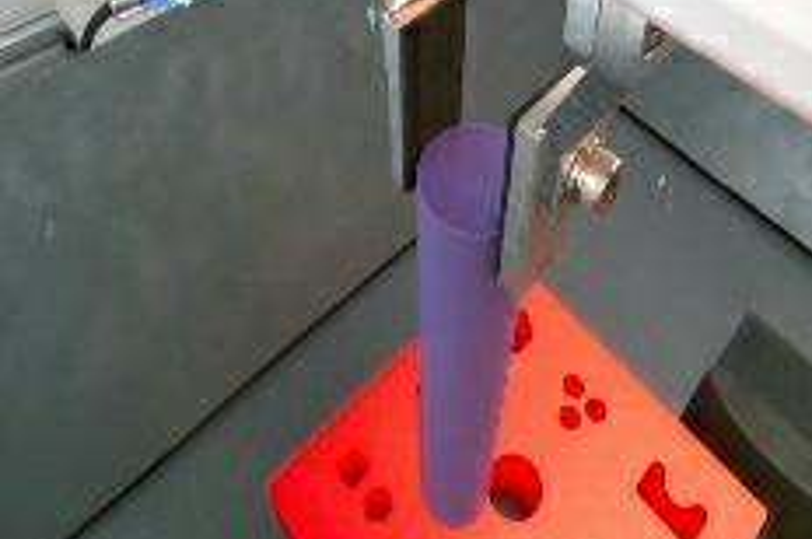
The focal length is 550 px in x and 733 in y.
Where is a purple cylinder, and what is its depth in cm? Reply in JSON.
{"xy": [467, 320], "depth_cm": 16.6}
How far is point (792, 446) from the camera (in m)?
0.421
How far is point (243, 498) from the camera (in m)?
0.394
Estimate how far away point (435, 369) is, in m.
0.188
